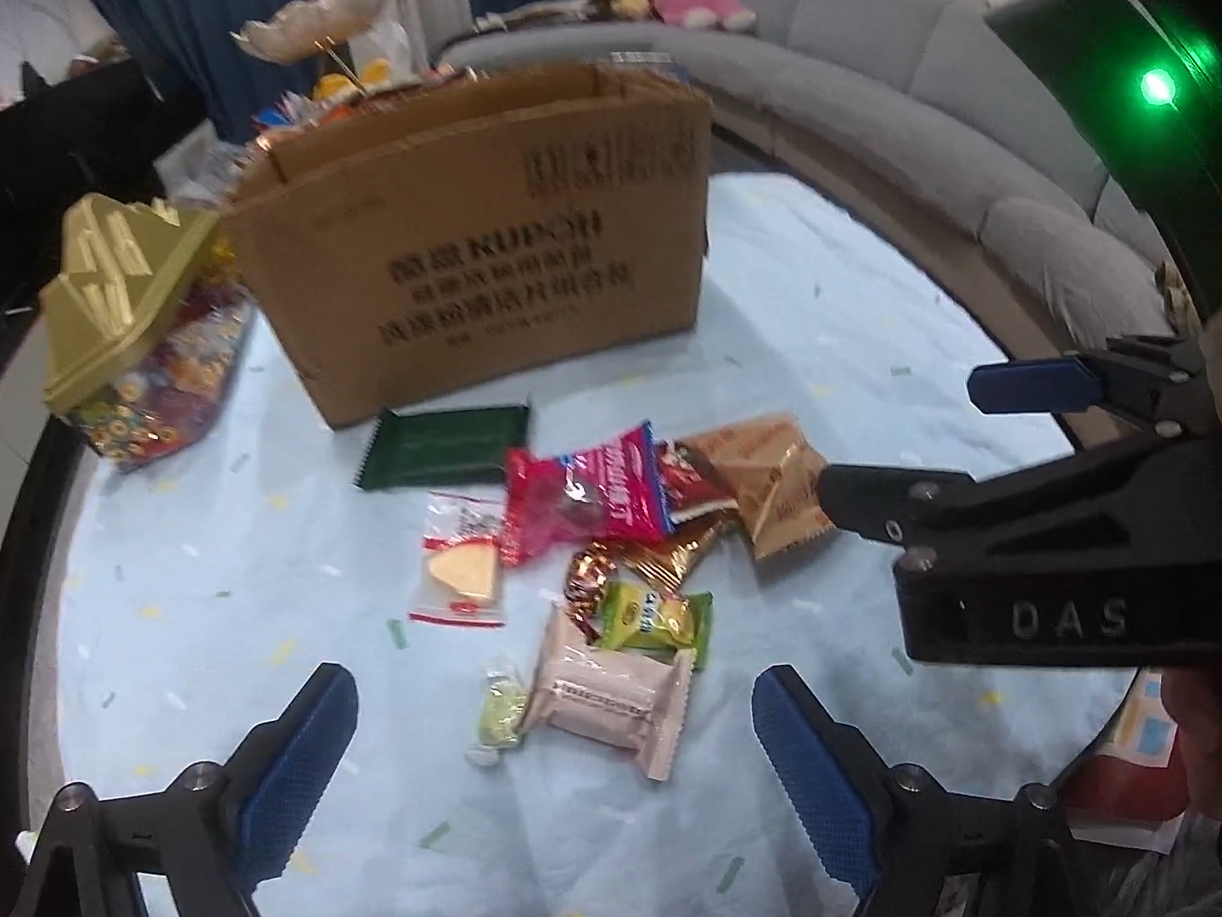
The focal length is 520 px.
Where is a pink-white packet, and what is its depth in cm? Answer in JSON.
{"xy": [610, 699], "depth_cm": 17.3}
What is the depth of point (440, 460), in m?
0.259
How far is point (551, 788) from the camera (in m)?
0.182
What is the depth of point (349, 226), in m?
0.188
